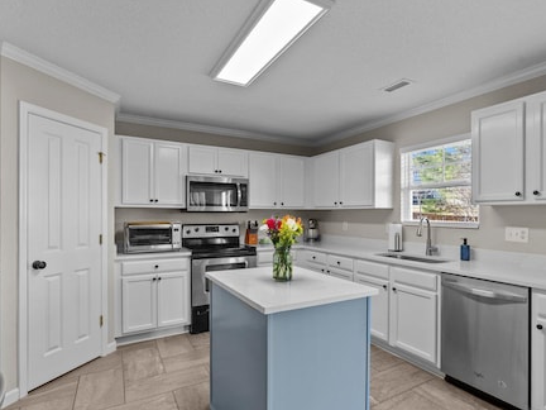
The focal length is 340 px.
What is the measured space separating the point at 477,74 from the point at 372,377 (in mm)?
2709

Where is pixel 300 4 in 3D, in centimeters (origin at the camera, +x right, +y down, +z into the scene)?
(16, -112, 193)

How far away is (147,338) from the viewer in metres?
3.79

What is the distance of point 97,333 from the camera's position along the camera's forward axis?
131 inches

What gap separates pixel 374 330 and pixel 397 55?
2.54 meters

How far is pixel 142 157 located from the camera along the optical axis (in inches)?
160

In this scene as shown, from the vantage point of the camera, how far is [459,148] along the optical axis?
10.8ft

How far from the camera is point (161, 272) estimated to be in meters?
3.82

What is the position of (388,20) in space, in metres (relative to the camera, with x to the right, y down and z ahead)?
(0.72, -1.13, 2.08)

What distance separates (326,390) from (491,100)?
9.30 feet

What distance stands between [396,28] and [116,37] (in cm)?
186

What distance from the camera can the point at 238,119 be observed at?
4399mm

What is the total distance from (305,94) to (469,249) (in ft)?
7.17

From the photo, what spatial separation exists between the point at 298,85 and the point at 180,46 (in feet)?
3.69

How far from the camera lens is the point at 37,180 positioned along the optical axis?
9.35ft

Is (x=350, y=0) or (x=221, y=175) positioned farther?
(x=221, y=175)

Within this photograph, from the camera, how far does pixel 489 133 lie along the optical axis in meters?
2.63

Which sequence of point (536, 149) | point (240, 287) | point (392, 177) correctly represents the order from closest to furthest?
point (240, 287)
point (536, 149)
point (392, 177)

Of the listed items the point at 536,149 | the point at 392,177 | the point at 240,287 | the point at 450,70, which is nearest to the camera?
the point at 240,287

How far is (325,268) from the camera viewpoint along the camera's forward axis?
4083mm

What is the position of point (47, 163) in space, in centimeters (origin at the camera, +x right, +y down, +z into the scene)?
(-180, -32, 292)

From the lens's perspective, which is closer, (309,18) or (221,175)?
(309,18)

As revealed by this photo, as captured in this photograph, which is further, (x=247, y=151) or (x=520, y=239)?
(x=247, y=151)
